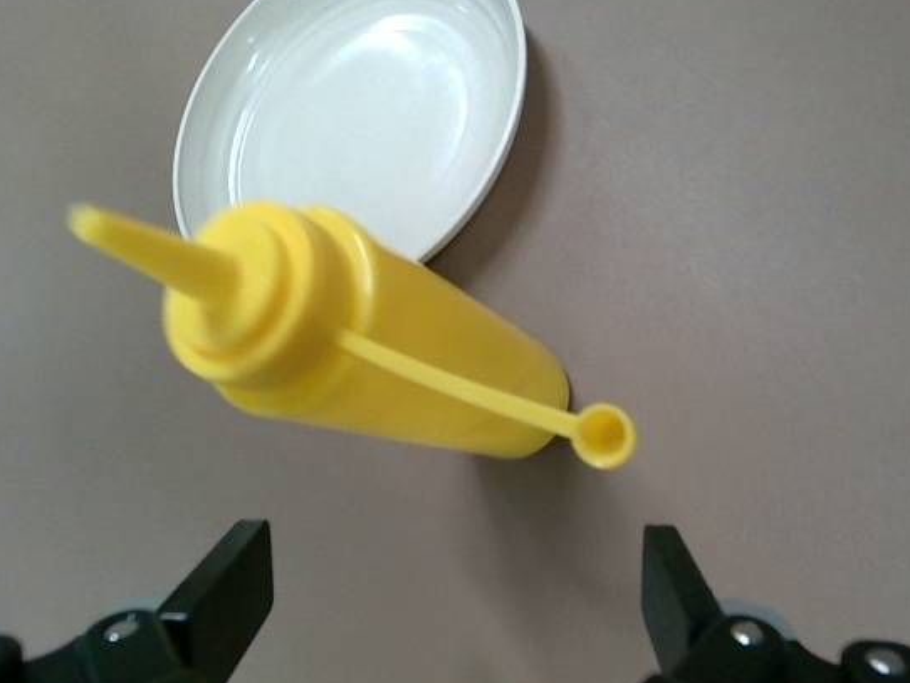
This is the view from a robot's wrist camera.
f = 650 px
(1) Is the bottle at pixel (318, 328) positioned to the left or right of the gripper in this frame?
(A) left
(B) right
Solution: A
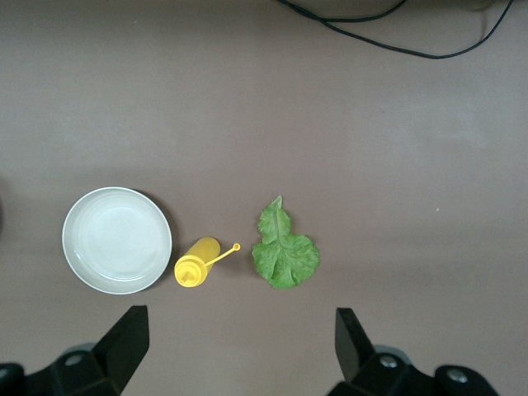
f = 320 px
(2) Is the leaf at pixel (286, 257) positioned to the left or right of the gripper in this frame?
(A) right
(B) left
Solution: A
